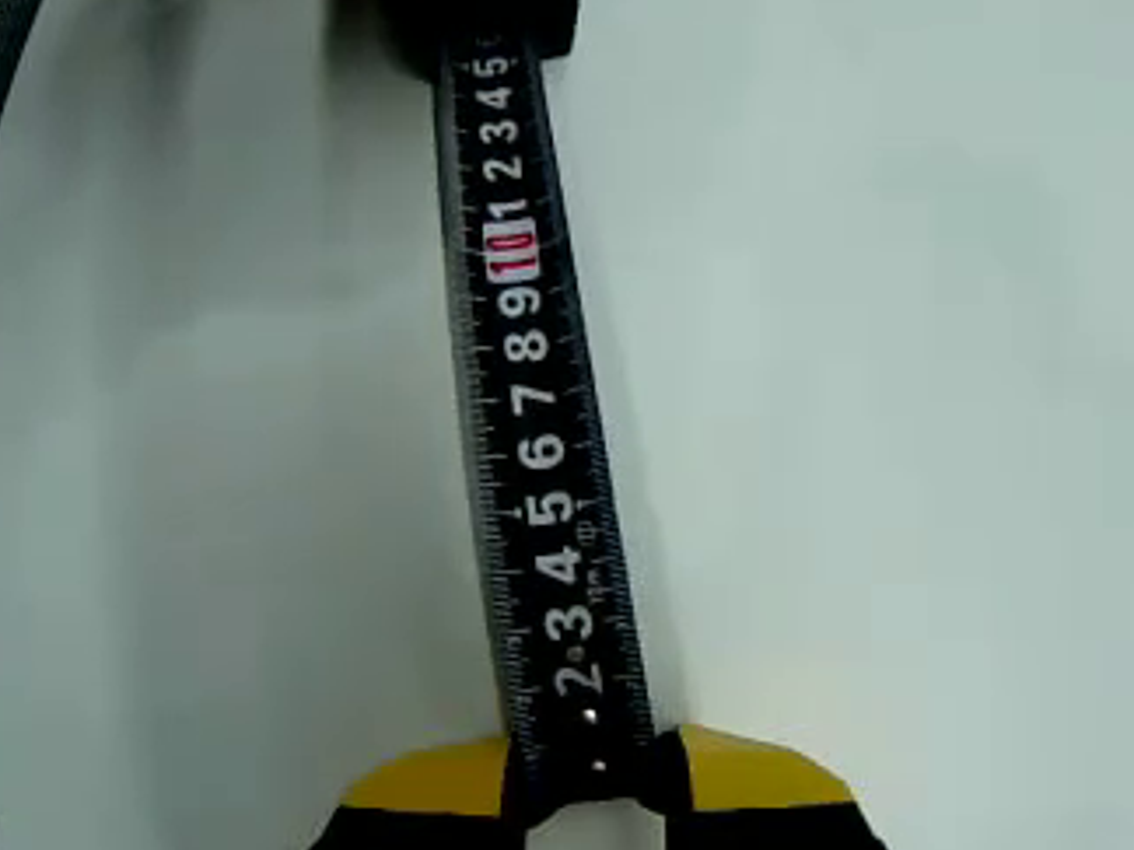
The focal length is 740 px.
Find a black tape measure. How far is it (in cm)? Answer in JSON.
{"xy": [540, 491], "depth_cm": 12.1}
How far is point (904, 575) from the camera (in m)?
0.133
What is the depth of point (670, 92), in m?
0.165
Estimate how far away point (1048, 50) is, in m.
0.167
